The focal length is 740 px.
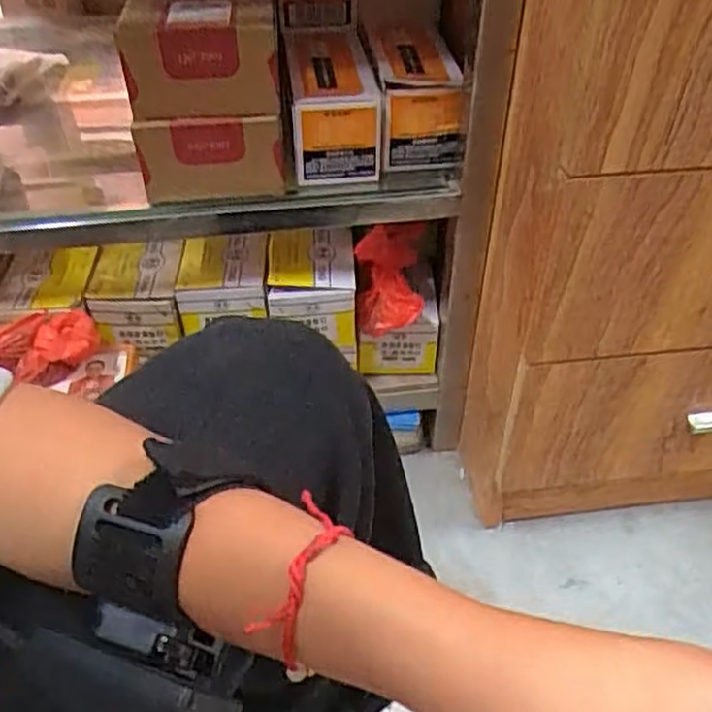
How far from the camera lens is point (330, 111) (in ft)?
1.85

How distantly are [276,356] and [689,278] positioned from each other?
14.71 inches

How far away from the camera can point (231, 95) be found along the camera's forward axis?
0.55 m

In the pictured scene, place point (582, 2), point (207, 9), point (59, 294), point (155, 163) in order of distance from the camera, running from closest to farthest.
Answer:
1. point (582, 2)
2. point (207, 9)
3. point (155, 163)
4. point (59, 294)

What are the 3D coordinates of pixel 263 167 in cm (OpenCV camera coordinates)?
(-7.2, -14.7, 57.7)

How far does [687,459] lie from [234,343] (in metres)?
0.55

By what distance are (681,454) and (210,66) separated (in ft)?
1.76

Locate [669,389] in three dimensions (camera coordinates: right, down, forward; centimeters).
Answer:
(26.8, 2.9, 63.0)

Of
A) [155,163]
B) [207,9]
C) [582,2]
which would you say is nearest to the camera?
[582,2]

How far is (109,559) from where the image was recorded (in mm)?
220

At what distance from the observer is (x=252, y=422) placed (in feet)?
0.96

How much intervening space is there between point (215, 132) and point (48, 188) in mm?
564

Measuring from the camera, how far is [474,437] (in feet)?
2.53

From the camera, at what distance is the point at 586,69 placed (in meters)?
0.45

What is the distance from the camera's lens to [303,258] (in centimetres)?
66.5

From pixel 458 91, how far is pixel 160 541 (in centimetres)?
48.8

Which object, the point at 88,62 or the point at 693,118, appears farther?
the point at 88,62

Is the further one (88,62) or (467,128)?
(88,62)

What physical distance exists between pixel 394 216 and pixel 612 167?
0.679 feet

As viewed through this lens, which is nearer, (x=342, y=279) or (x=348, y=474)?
(x=348, y=474)

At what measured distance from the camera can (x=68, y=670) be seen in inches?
9.30

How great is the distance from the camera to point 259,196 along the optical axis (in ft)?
1.95

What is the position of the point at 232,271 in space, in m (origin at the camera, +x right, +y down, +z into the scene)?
(-0.117, -0.080, 0.700)
